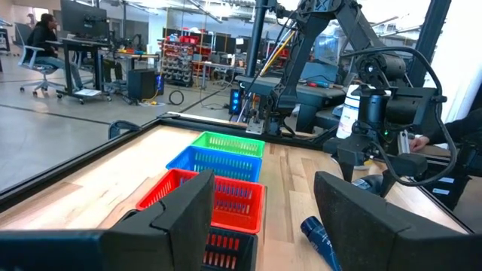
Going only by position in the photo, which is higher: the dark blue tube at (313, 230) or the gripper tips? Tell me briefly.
In the photo, the gripper tips appear higher than the dark blue tube at (313, 230).

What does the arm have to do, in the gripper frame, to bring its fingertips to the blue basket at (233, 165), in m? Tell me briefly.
Go 0.027 m left, 0.136 m down and 0.286 m forward.

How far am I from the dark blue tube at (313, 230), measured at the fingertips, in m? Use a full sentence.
Distance from the claw tips to the dark blue tube at (313, 230) is estimated at 0.259 m.

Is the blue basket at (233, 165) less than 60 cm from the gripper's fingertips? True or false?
true

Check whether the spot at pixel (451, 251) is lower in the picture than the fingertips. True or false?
True.

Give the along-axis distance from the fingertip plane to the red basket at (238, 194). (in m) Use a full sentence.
The approach-axis offset between the TCP and the red basket at (238, 194) is 0.219 m.

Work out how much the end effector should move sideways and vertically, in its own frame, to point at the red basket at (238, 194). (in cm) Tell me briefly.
Move 1.8 cm left and 15.0 cm down.

